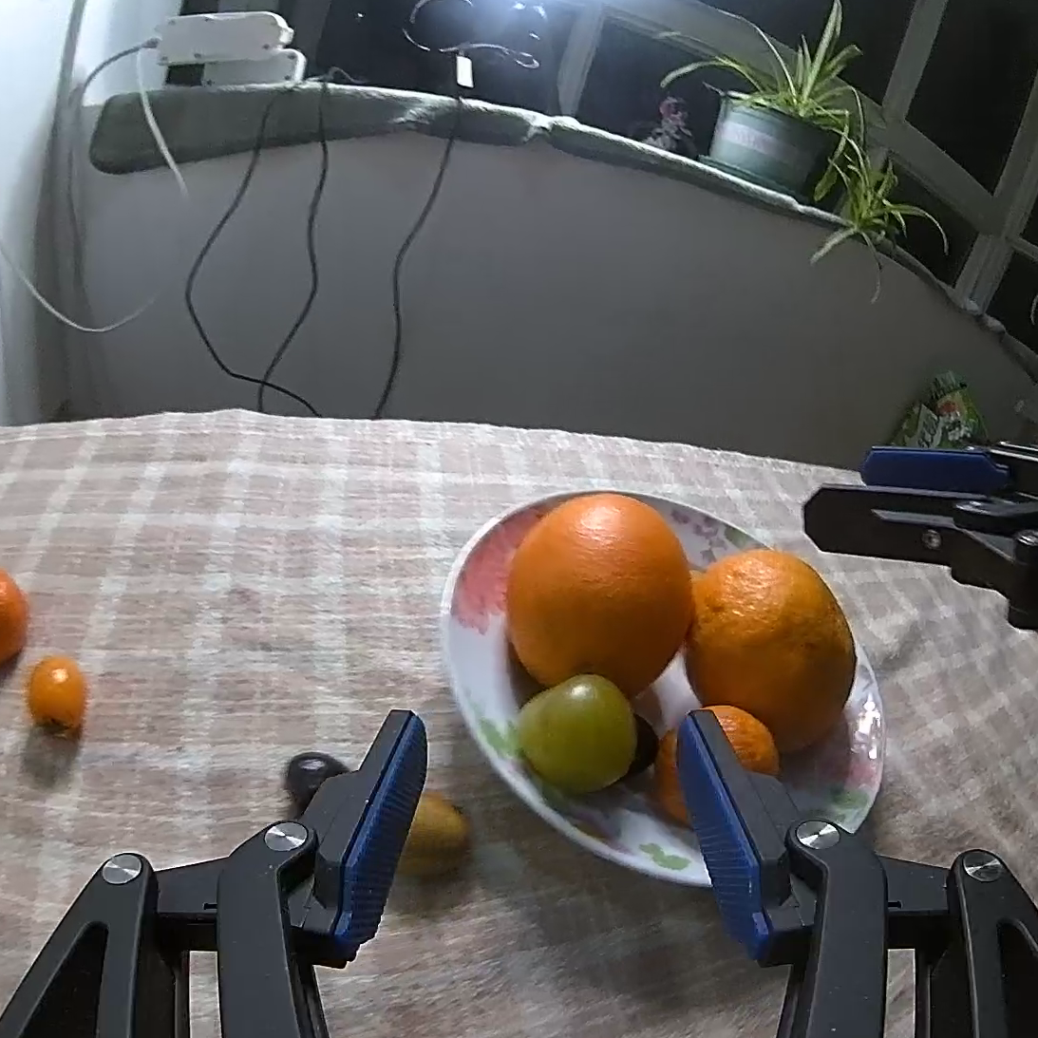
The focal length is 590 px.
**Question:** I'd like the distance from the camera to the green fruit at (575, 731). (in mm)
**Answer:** The depth is 150mm.

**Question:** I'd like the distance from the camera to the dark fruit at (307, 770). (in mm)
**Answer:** The depth is 151mm.

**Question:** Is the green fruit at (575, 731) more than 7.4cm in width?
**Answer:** no

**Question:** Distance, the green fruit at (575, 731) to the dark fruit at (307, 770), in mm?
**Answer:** About 78mm.

